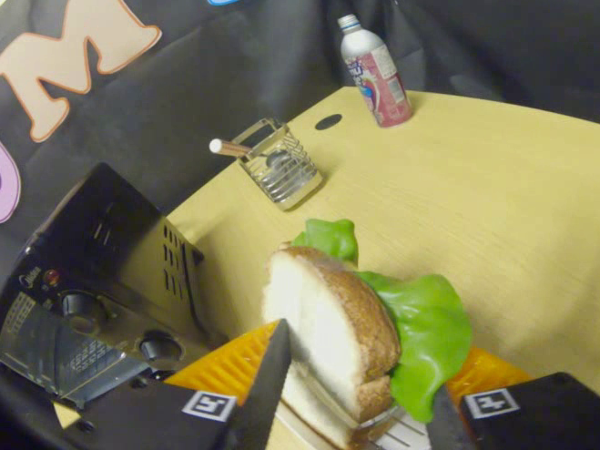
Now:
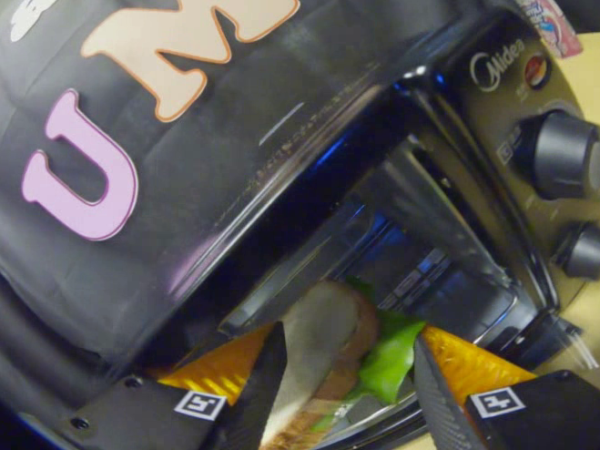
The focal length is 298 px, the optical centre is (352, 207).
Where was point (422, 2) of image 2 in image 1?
[291, 33]
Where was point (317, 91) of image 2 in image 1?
[159, 122]
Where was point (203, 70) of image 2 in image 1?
[68, 99]
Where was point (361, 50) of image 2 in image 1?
[204, 84]
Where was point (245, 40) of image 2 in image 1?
[104, 72]
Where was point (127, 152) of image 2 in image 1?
[13, 159]
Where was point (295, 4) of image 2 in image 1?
[156, 35]
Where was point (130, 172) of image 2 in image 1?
[15, 174]
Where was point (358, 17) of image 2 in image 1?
[212, 49]
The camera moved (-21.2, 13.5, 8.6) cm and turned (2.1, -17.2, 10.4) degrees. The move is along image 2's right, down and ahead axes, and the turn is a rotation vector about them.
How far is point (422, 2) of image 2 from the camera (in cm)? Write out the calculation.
Same point in image 1: (291, 33)
Lens distortion: too large to triangulate
Estimated depth ~ 53.6 cm
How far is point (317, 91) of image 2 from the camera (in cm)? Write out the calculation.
Same point in image 1: (159, 122)
Lens distortion: too large to triangulate
Estimated depth ~ 53.4 cm
